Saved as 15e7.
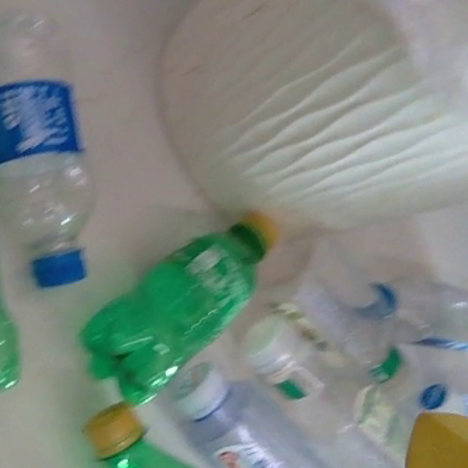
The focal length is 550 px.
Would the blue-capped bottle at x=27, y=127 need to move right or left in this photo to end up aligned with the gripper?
right
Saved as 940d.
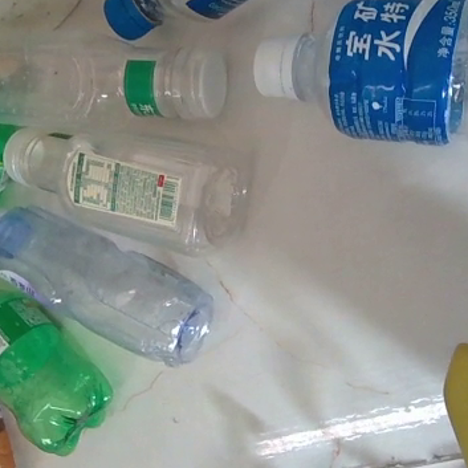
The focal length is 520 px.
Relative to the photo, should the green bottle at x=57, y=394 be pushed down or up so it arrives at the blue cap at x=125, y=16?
up
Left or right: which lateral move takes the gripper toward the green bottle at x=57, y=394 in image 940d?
left
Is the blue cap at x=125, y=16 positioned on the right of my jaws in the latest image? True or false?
false
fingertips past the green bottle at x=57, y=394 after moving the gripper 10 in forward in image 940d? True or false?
true
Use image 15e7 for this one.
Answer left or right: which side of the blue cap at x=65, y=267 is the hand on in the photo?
right
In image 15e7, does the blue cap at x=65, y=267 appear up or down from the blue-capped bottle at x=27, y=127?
down
